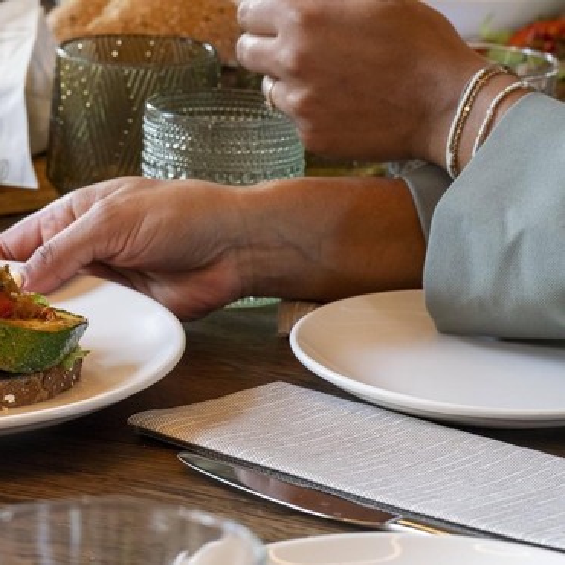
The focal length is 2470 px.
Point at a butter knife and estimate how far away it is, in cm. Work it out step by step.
Location: (303, 495)
Edge pixels: (177, 455), (449, 532)
Apparent size = sqrt((449 - 177)**2 + (532 - 455)**2) = 283 px
Actual size ~ 11.6 cm
Depth = focal length * actual size / apparent size = 2470 * 11.6 / 283 = 101.2 cm
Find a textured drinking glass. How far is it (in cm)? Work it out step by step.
Location: (220, 142)
Edge pixels: (145, 110), (298, 176)
Apparent size = sqrt((298 - 145)**2 + (176 - 110)**2) = 167 px
Actual size ~ 9.1 cm
Depth = focal length * actual size / apparent size = 2470 * 9.1 / 167 = 134.6 cm
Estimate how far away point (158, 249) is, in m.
1.28
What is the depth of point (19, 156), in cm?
152.6
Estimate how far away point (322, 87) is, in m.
1.34
